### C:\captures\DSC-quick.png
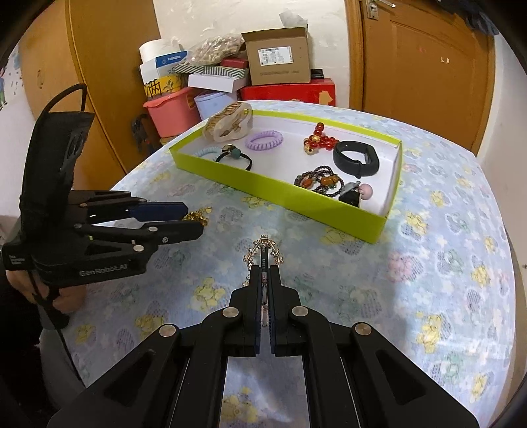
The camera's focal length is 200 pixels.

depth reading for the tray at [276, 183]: 17.1 cm
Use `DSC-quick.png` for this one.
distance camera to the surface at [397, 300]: 11.6 cm
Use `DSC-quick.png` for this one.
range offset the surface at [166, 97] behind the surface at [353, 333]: 61.6 cm
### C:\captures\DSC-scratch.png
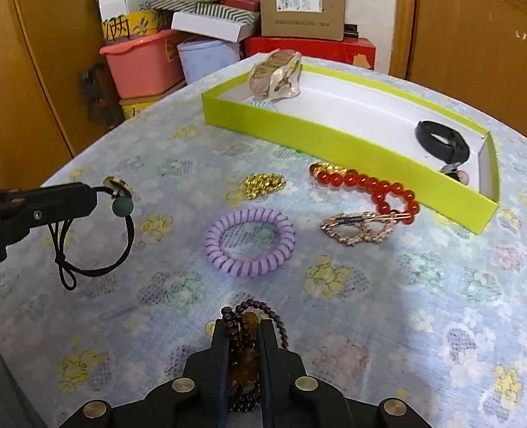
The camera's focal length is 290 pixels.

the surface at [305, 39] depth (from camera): 75.3 cm
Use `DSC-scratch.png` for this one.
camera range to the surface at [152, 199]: 20.8 cm
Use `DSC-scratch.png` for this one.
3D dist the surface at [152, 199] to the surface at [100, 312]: 9.6 cm
